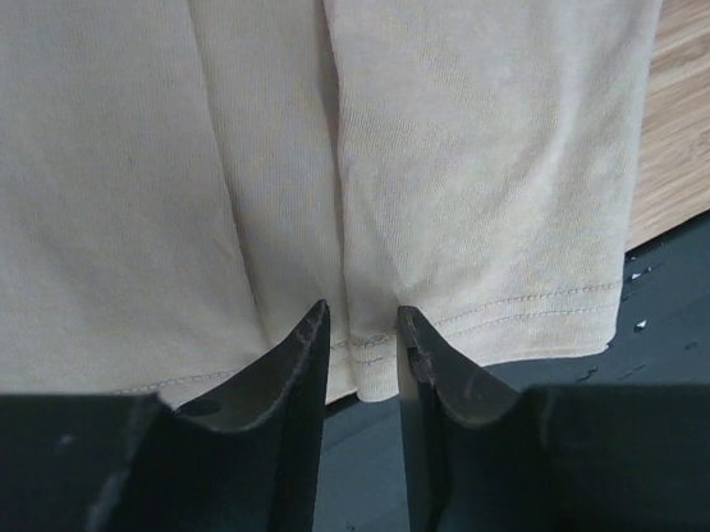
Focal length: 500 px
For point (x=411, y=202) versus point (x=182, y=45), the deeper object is point (x=411, y=202).
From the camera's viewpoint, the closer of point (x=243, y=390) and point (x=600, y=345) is point (x=243, y=390).
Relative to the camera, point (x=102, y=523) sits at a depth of 3 cm.
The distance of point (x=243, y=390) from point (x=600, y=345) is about 14 cm.
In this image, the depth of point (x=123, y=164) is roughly 12 cm.
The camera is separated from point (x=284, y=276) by 14 cm.
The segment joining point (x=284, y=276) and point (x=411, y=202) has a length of 4 cm.
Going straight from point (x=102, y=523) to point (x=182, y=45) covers 10 cm.
